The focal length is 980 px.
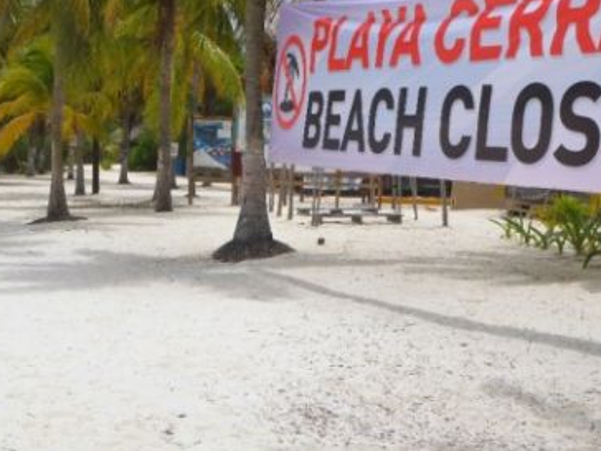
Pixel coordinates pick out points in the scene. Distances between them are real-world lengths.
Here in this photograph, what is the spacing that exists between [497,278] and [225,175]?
20244 millimetres

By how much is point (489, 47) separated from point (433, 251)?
18.2ft

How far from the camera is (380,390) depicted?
6297mm

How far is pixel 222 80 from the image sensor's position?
24883 mm

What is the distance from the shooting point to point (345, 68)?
1055cm

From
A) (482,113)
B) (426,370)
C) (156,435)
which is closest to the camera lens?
(156,435)

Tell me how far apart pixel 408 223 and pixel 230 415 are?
1324 centimetres

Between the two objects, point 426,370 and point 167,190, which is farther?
point 167,190

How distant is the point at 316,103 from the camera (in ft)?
36.0

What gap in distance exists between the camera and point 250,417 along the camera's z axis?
220 inches

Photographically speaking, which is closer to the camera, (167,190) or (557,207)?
(557,207)

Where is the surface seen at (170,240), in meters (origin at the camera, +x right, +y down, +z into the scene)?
(-2.12, 0.24, 16.00)

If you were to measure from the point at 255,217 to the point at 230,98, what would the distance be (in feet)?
44.7

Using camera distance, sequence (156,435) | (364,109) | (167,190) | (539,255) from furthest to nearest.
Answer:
(167,190) → (539,255) → (364,109) → (156,435)

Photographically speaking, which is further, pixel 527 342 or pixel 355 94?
pixel 355 94

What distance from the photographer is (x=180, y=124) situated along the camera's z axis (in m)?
29.8

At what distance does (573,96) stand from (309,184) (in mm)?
14558

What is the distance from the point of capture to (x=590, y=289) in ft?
33.0

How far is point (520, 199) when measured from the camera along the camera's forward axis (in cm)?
2030

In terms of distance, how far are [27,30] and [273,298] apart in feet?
42.7

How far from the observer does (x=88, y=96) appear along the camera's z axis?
29340 mm

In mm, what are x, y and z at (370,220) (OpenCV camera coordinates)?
(1328, -88, 18995)

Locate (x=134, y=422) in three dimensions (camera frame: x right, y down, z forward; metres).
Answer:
(-0.92, 1.10, 5.39)
